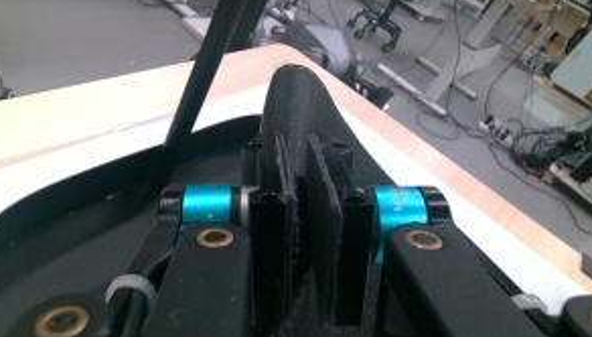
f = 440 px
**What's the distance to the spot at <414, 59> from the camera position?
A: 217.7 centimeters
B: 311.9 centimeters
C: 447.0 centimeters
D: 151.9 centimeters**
B

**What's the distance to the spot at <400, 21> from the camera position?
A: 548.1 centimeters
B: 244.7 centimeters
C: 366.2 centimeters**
C

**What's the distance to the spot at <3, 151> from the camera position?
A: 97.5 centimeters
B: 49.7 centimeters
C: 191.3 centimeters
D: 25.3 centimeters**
D

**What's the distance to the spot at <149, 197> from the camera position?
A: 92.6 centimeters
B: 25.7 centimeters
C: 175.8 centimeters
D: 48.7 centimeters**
B

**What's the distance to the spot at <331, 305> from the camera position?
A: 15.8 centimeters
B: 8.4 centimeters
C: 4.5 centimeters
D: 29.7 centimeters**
B

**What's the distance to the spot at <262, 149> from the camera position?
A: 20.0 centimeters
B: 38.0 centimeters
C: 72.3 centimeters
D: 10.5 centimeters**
D

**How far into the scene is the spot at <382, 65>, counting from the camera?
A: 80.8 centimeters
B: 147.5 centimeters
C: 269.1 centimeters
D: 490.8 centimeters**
C

